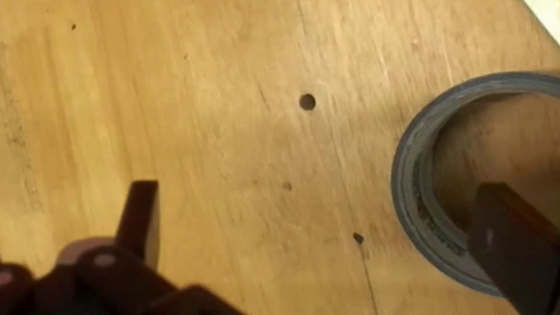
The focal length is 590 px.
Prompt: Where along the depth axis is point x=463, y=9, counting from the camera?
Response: 29 centimeters

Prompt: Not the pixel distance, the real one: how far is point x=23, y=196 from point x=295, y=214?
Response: 22 centimeters

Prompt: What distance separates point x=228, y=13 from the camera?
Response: 34 centimeters

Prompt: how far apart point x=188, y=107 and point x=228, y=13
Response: 6 centimeters

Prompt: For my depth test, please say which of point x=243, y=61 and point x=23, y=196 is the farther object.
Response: Point x=23, y=196

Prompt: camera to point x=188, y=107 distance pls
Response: 36 centimeters

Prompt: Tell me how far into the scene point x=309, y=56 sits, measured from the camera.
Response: 32 centimeters

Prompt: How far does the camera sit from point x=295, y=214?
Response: 34 centimeters

